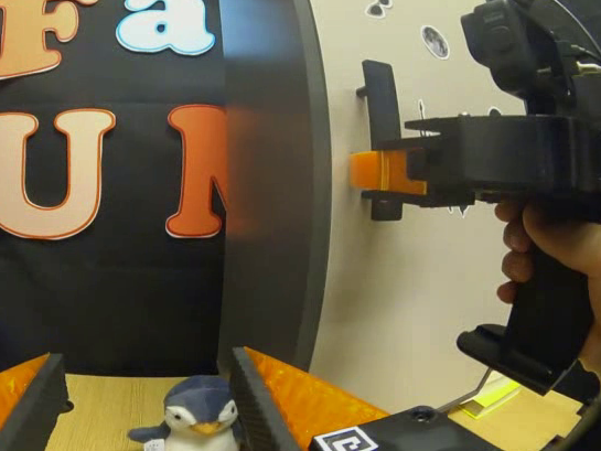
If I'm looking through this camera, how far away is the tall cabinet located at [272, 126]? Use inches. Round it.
15 in
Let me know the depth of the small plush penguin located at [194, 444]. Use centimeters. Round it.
40 cm
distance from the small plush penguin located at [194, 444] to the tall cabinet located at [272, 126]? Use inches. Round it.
19 in
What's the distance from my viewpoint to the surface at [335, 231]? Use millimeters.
310 mm
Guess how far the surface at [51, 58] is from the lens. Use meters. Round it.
0.55 m
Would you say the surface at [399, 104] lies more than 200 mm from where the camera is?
yes
